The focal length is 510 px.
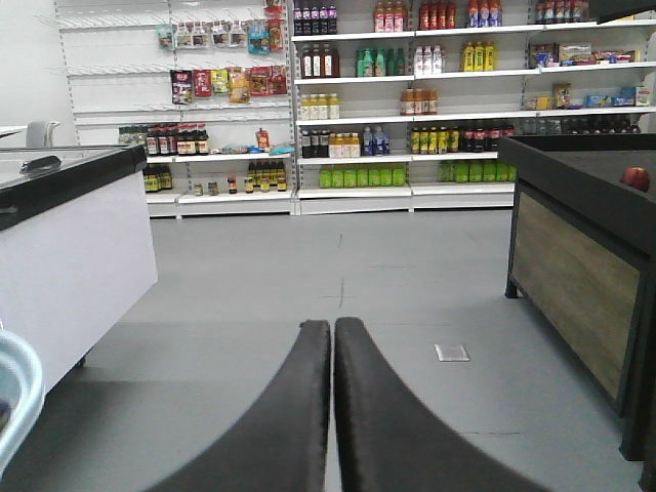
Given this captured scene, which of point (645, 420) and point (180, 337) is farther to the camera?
point (180, 337)

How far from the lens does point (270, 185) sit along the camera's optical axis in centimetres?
417.2

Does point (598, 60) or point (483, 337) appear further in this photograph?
point (598, 60)

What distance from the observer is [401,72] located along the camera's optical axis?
4.011 metres

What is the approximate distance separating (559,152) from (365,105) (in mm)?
2173

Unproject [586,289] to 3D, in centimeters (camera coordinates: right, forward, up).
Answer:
(83.1, 162.2, -19.0)

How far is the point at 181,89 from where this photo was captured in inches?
162.94

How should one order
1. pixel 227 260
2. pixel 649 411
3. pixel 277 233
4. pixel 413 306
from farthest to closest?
pixel 277 233 → pixel 227 260 → pixel 413 306 → pixel 649 411

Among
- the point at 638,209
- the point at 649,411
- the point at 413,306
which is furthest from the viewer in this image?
the point at 413,306

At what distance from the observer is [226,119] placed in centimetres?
424.3

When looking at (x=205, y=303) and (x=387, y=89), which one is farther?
(x=387, y=89)

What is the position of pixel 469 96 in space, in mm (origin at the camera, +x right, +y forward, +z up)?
(1163, 4092, 1071)

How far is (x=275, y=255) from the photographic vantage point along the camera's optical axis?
3.144 meters

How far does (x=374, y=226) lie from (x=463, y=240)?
670 mm

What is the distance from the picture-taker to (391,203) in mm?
3988

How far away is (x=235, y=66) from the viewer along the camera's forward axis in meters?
4.131

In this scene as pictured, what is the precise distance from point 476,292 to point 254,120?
98.58 inches

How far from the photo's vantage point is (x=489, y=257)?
297.0 centimetres

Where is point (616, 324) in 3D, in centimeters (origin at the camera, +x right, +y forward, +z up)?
(82.6, 144.9, -26.8)

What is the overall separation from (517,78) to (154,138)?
292.0 cm

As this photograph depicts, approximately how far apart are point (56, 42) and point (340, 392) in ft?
15.661

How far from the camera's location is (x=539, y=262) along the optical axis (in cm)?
202.0

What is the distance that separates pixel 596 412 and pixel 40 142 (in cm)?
277.8
